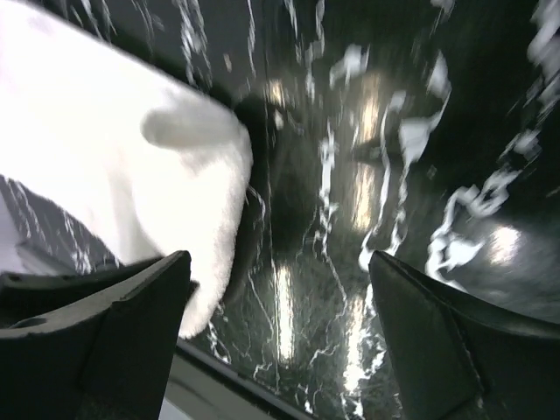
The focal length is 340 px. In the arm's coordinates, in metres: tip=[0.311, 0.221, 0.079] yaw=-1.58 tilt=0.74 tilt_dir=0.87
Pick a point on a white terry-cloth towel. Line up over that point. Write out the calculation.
White terry-cloth towel: at (138, 155)
Where the gripper would land: (349, 206)
Error right in the picture ≈ -0.150 m
Error up in the picture ≈ 0.017 m
Picture right, in the arm's axes = (cos(yaw), sin(yaw)) = (cos(-1.58), sin(-1.58)) = (-0.009, -1.000)
Picture up, in the arm's axes = (-sin(yaw), cos(yaw)) = (1.000, -0.009)
Move = error right · picture right + error up · picture up = -0.150 · (-0.009, -1.000) + 0.017 · (1.000, -0.009) = (0.018, 0.150) m
Target = tip + move = (0.311, 0.221) + (0.018, 0.150) = (0.329, 0.371) m
Length of the move = √(0.018² + 0.150²) = 0.151 m
Lined up before moving (within 0.02 m)? 0.151 ≥ 0.02, so no
